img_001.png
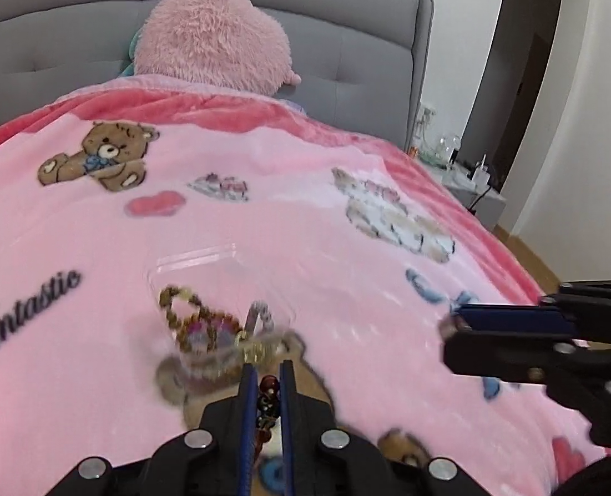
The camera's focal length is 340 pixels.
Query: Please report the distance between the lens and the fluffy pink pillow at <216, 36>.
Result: 67.4 cm from the camera.
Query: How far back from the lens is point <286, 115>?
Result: About 73.8 cm from the camera.
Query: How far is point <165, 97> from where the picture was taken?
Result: I'd say 62.6 cm.
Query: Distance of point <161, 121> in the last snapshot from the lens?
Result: Somewhere near 58.2 cm.
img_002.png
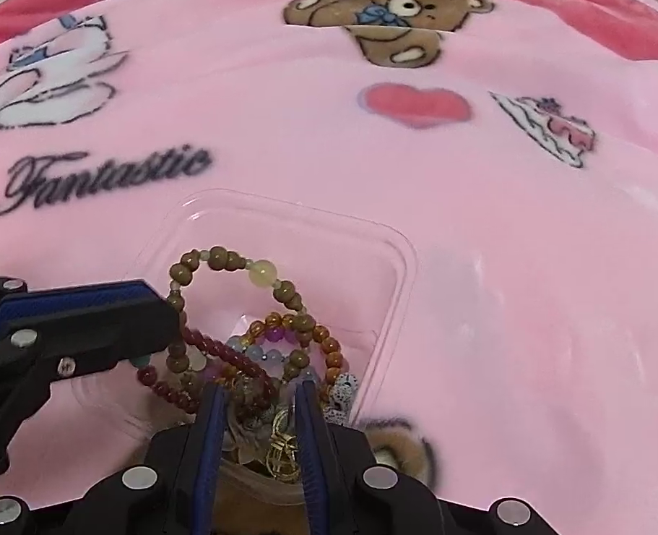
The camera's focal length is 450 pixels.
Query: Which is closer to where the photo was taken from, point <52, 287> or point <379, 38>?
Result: Point <52, 287> is the nearer one.
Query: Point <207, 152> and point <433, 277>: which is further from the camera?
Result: Farther: point <207, 152>
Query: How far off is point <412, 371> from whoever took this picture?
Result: The camera is 19.6 cm from point <412, 371>.
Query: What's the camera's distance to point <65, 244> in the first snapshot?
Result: It's roughly 30.7 cm from the lens.
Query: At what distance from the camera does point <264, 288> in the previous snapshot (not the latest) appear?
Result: Point <264, 288> in the previous snapshot (not the latest) sits about 34.6 cm away.
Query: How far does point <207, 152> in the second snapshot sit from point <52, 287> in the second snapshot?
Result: It's about 13.1 cm.
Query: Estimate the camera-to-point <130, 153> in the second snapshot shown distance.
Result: I'd say 27.6 cm.
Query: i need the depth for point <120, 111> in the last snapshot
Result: I'd say 30.5 cm.
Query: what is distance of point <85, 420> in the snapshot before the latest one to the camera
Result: Roughly 18.1 cm from the viewpoint.
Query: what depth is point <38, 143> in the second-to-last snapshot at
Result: I'd say 43.4 cm.
